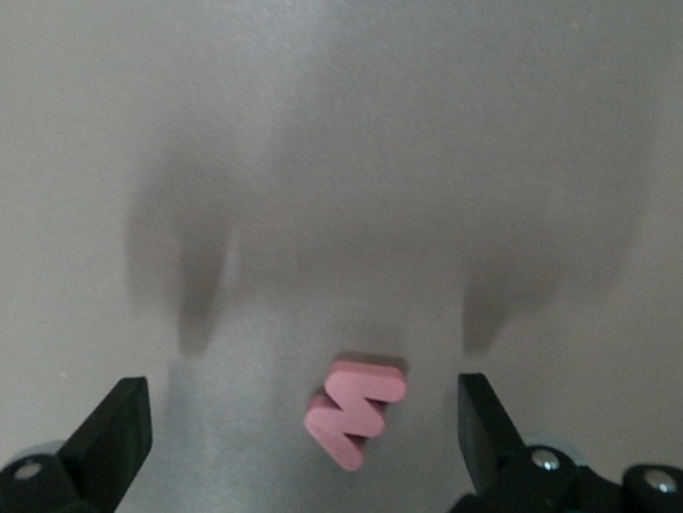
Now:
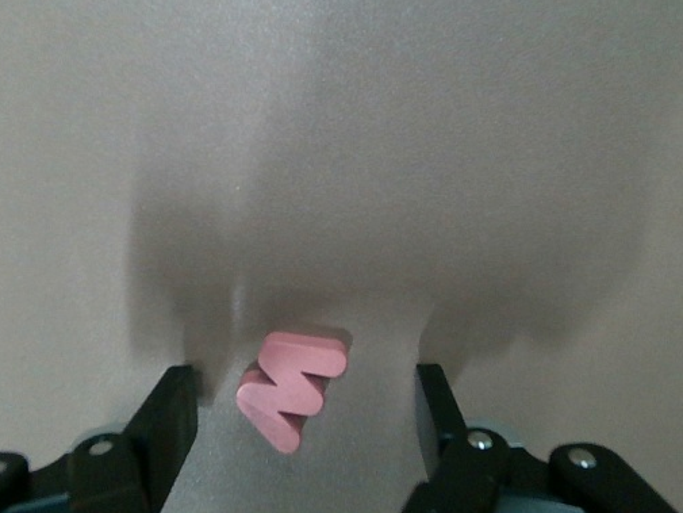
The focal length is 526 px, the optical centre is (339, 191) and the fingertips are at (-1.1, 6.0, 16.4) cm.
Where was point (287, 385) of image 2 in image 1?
[352, 410]
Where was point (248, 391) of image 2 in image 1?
[316, 416]
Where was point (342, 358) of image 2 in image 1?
[401, 384]
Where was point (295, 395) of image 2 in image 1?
[359, 419]
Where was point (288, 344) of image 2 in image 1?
[353, 373]
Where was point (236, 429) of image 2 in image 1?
[303, 449]
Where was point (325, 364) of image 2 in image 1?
[385, 390]
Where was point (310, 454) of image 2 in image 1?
[370, 470]
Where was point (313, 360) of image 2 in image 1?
[375, 387]
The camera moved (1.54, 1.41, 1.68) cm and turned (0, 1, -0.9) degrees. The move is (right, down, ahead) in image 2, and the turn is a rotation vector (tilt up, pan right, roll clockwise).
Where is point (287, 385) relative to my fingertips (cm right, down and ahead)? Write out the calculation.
Same point in image 1: (352, 410)
Lens distortion: small
With the camera's turn undone = (352, 410) rotated by (0, -1, 0.9) degrees = (339, 410)
Parallax in x = 339 - 287 = 52 px
Pixels from centre = 339 - 339 = 0 px
Depth = (focal length * move right - pixels from centre * move ahead) / parallax = (526 * 1.54 - 0 * 1.68) / 52 = (810.04 - 0) / 52 = 810.04 / 52 = 15.6 cm
Right of the camera = (x - centre x) * depth / focal length = (287 - 339) * 15.6 / 526 = -1.5 cm
Down from the camera = (y - centre y) * depth / focal length = (385 - 191) * 15.6 / 526 = 5.8 cm
From the fingertips = (right, down, depth) - fingertips = (-1.5, 5.8, 15.6) - (-1.1, 6.0, 16.4) = (-0.4, -0.2, -0.8) cm
Between the fingers? yes
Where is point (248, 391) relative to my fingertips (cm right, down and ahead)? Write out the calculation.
Same point in image 1: (316, 416)
Lens distortion: small
With the camera's turn undone = (316, 416) rotated by (0, -1, 0.9) degrees = (303, 416)
Parallax in x = 303 - 248 = 55 px
Pixels from centre = 303 - 339 = -36 px
Depth = (focal length * move right - pixels from centre * move ahead) / parallax = (526 * 1.54 - (-36) * 1.68) / 55 = (810.04 - (-60.48)) / 55 = 870.52 / 55 = 15.8 cm
Right of the camera = (x - centre x) * depth / focal length = (248 - 339) * 15.8 / 526 = -2.7 cm
Down from the camera = (y - centre y) * depth / focal length = (391 - 191) * 15.8 / 526 = 6.0 cm
From the fingertips = (right, down, depth) - fingertips = (-2.7, 6.0, 15.8) - (-1.1, 6.0, 16.4) = (-1.6, 0.0, -0.6) cm
Between the fingers? yes
